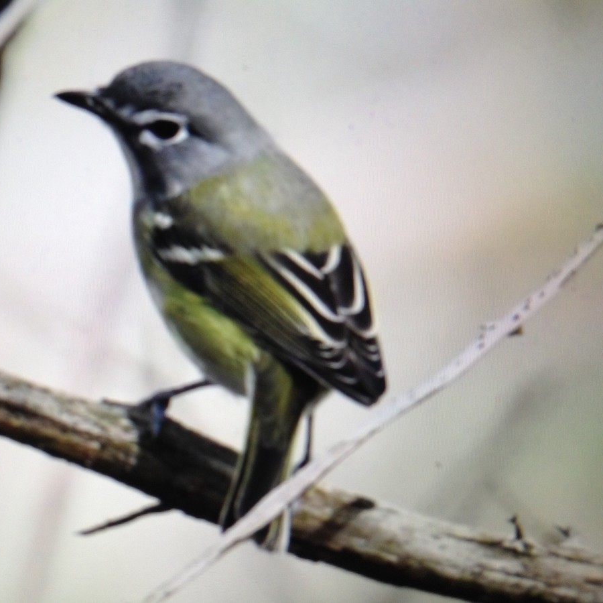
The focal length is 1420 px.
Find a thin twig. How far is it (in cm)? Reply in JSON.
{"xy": [126, 518], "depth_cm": 33.4}
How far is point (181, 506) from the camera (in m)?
0.333
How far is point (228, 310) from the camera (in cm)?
33.0
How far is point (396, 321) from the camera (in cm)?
34.2
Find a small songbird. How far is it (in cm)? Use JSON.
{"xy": [241, 262], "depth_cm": 33.4}
